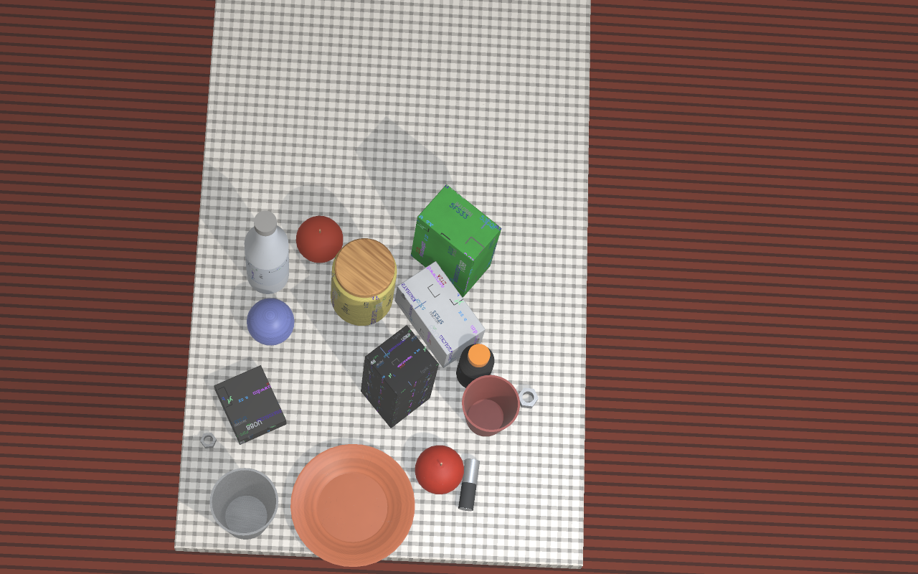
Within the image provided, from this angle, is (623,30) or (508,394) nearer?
(508,394)

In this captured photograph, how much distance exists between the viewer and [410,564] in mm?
3396

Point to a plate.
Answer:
[352,505]

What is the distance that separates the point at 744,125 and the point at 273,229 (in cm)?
136.2

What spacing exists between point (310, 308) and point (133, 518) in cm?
77.1

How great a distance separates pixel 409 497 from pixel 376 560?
9.8cm

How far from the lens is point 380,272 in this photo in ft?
8.769

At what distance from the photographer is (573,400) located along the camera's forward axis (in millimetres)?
2791

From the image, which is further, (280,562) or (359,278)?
(280,562)

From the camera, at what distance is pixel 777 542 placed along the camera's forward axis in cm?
345.7

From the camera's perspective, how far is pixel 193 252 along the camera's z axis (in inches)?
139.01

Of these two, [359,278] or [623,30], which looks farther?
[623,30]

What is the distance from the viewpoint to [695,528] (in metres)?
3.453

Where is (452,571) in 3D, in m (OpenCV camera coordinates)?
(-0.011, 0.491, 3.398)

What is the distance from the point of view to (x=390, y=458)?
2.724 meters

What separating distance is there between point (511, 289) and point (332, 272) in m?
0.289

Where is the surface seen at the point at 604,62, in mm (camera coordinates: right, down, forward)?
(273, -422, 3703)

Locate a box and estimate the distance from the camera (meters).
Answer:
[399,376], 2.586 meters

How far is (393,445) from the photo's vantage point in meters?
2.752
